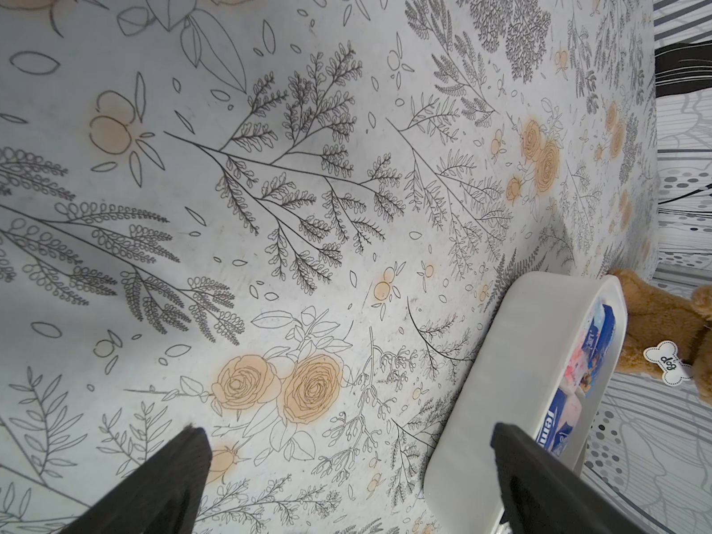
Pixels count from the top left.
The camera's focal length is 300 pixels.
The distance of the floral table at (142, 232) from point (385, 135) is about 0.118 meters.
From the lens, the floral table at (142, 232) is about 0.103 meters away.
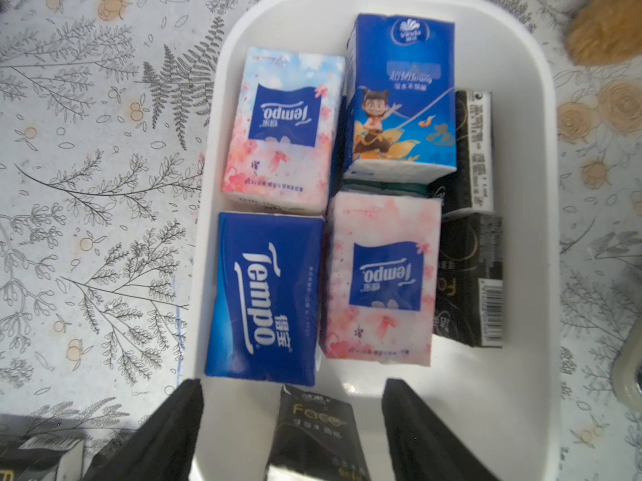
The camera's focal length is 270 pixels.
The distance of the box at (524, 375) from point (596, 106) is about 0.201 meters.
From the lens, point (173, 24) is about 0.191 meters away.
